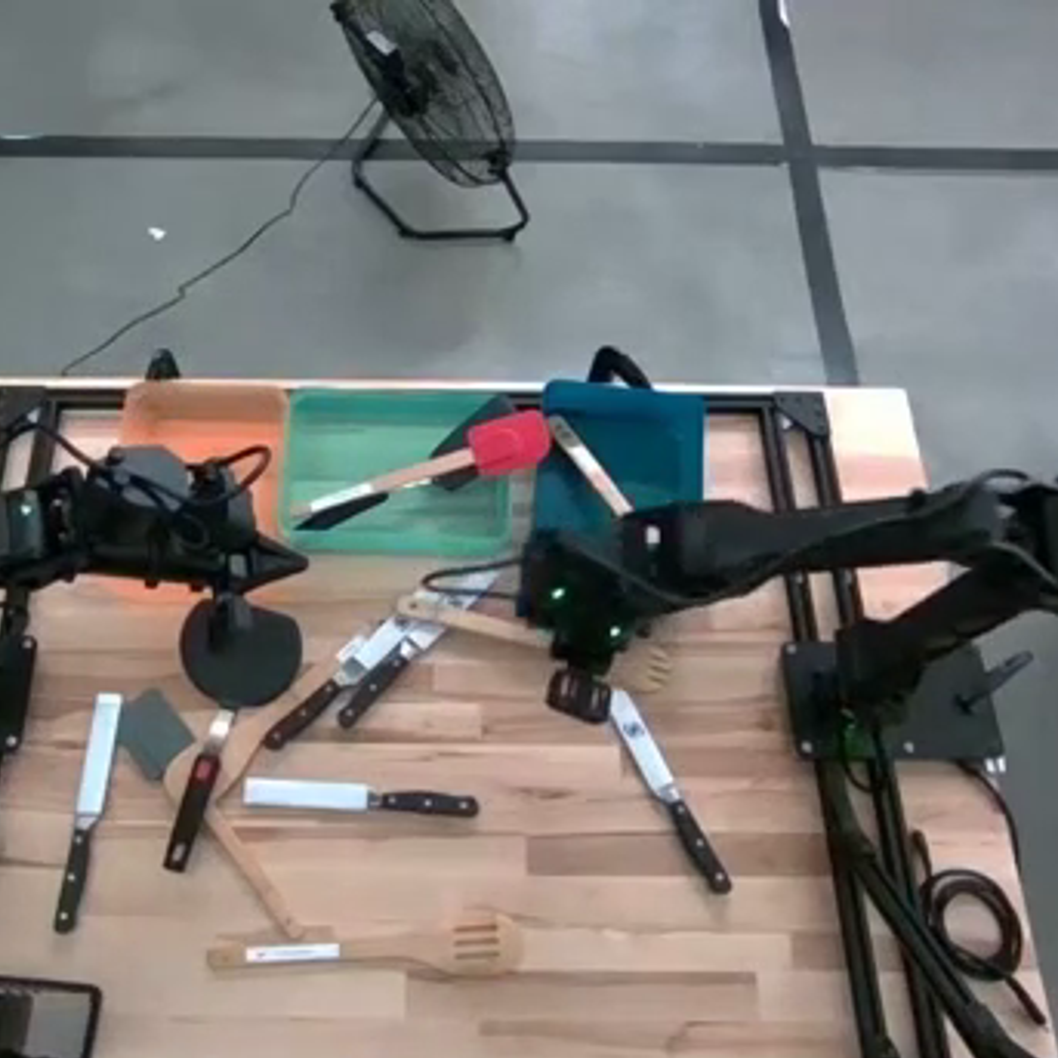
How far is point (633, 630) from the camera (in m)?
0.842
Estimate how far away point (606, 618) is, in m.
0.839
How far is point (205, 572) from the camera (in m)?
0.843
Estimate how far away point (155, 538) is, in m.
0.816
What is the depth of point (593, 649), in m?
0.880
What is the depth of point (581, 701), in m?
0.849
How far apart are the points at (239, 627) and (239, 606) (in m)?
0.020
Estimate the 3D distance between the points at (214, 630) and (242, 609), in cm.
2.9
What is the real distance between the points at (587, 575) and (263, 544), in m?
0.292
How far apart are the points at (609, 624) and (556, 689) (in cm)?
7.2
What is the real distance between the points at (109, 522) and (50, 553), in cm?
5.3
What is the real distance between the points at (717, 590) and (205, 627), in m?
0.415
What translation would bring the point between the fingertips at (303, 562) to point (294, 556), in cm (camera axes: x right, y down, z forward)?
-0.8, -0.6, -1.1
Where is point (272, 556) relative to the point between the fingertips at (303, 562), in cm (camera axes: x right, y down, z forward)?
-2.5, -0.6, -2.9
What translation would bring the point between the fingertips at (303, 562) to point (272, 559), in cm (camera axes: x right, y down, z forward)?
-2.5, -0.3, -3.1
